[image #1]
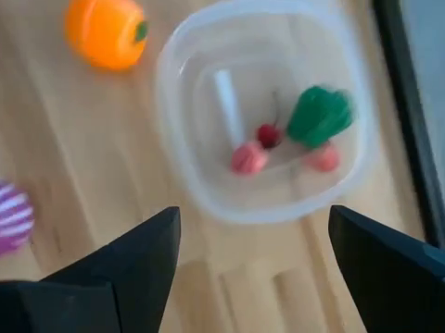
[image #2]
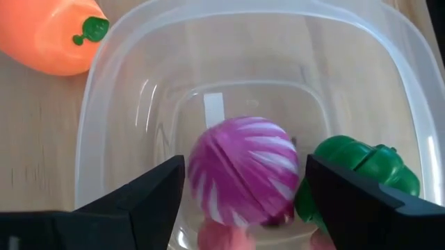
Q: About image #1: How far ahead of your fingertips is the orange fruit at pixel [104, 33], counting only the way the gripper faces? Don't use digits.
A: Thirteen centimetres
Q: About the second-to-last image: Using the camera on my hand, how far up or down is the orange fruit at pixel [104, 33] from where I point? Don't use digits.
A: Up by seven centimetres
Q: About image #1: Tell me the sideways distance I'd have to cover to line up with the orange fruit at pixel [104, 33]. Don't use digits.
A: Left by ten centimetres
